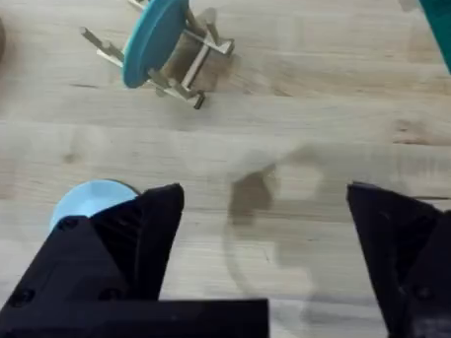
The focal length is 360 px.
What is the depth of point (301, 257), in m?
0.396
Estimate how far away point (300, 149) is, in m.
0.400
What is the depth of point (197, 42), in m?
0.404
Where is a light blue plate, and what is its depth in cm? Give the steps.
Pixel: (91, 200)
Opposite edges: (52, 213), (125, 184)
Size in the image = sqrt((125 - 52)**2 + (213 - 184)**2) = 79 px
Physical size ~ 8.9 cm
Depth = focal length * physical size / size in the image = 360 * 8.9 / 79 = 40.6 cm
